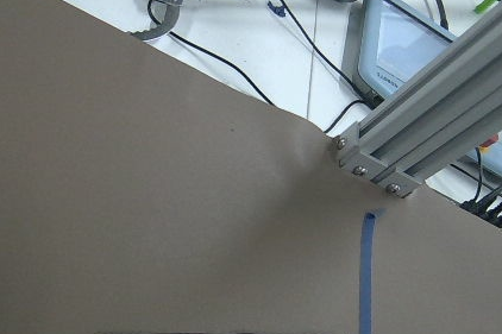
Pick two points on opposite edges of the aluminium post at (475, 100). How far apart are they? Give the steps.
Real size: about 6.5 cm
Edge pixels: (439, 57), (500, 130)
Size in pixels = sqrt((500 - 439)^2 + (130 - 57)^2) = 95 px
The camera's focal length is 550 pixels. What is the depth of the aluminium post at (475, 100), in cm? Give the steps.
Distance = focal length * real size / size in pixels = 550 * 6.5 / 95 = 37.6 cm
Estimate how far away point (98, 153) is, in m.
0.34
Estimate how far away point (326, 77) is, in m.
0.66
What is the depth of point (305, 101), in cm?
62.3
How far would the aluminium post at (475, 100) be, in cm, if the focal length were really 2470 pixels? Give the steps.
Distance = focal length * real size / size in pixels = 2470 * 6.5 / 95 = 169.0 cm
